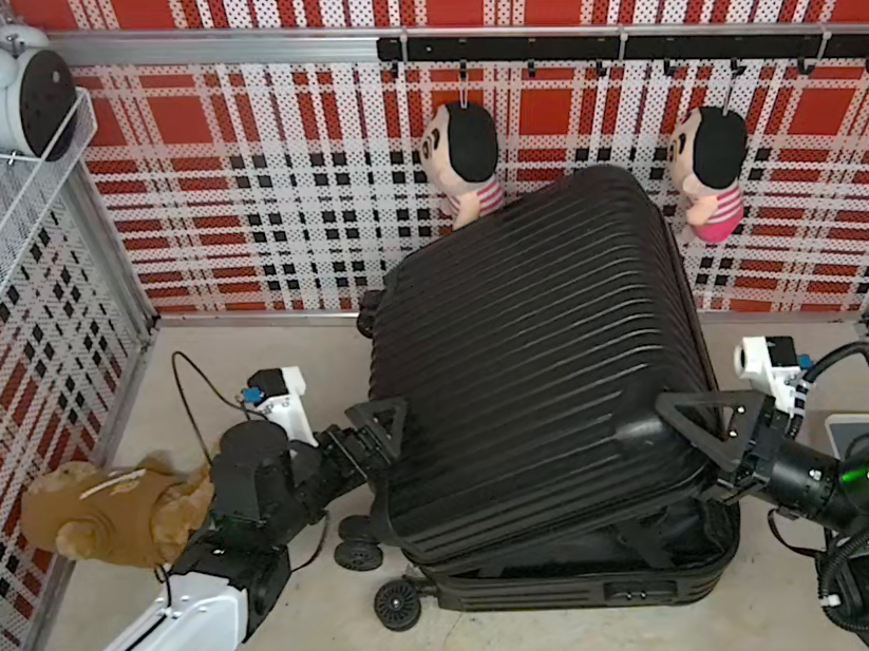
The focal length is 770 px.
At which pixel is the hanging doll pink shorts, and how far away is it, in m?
(707, 147), 0.973 m
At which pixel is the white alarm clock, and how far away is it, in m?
(25, 97), 0.808 m
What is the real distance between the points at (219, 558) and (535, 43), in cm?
65.6
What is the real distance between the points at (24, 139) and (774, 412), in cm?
79.4
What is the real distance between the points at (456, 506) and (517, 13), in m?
0.587
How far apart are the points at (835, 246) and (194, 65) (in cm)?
94.5
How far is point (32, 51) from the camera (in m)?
0.814
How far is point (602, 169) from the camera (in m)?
0.862
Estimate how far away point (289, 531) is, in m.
0.702
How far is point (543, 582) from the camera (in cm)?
83.5
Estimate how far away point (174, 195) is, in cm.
110.9
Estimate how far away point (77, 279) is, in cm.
110.2
